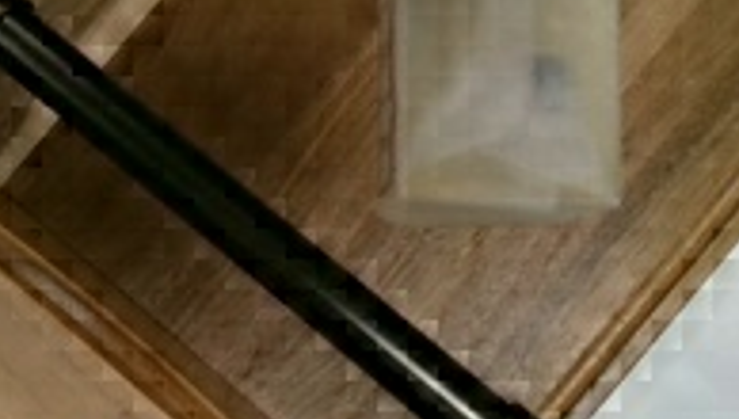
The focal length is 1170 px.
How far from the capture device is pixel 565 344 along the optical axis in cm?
43.7

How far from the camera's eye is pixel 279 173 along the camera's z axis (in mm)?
445

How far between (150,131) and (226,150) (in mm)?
67

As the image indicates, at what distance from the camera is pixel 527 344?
437 mm

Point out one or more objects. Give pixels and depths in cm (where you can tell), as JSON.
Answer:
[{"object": "butter", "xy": [508, 24]}, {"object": "drawer handle", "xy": [230, 238], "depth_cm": 38.0}]

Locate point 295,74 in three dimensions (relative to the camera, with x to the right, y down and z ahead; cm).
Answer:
(-2.8, -5.2, 44.9)

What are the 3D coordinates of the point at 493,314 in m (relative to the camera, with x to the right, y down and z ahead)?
(0.045, 0.038, 0.438)

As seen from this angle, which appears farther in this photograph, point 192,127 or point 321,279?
point 192,127

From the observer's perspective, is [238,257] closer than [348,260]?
Yes

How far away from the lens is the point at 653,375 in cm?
44.6

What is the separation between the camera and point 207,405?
354 mm

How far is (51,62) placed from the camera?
0.382 metres

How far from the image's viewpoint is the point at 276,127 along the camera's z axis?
17.59 inches

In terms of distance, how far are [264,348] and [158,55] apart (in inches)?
4.75

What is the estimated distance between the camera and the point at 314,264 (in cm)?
37.9

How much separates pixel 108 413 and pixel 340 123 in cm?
13.9

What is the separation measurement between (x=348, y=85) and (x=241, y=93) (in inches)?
1.62
